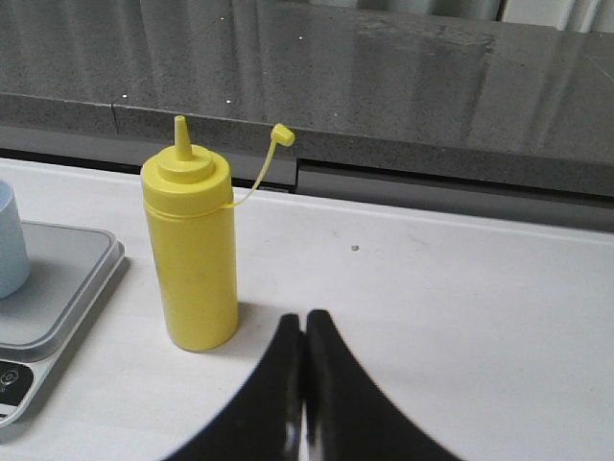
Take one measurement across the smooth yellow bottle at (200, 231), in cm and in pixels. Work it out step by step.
Actual span ≈ 5.7 cm
Endpoints: (151, 237), (233, 228)
Span in the image = √((233 − 151)² + (237 − 228)²) = 82 px
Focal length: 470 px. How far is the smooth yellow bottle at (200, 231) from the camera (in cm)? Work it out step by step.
Depth = focal length × actual span / span in the image = 470 × 5.7 / 82 = 32.7 cm
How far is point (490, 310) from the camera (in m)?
0.461
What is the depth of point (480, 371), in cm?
40.4
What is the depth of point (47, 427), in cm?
34.3
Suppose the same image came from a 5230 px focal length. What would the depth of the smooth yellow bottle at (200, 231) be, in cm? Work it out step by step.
Depth = focal length × actual span / span in the image = 5230 × 5.7 / 82 = 363.5 cm
